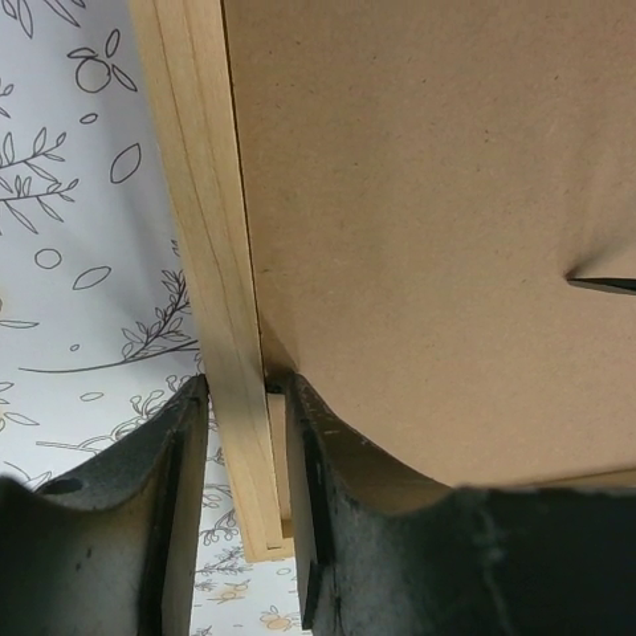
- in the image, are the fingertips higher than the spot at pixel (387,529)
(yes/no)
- Yes.
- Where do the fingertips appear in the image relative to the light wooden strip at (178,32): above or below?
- The fingertips appear below the light wooden strip at (178,32) in the image.
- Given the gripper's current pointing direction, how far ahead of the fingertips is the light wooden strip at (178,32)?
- I'd say 1.6 centimetres.
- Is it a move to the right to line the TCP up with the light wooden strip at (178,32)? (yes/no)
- no
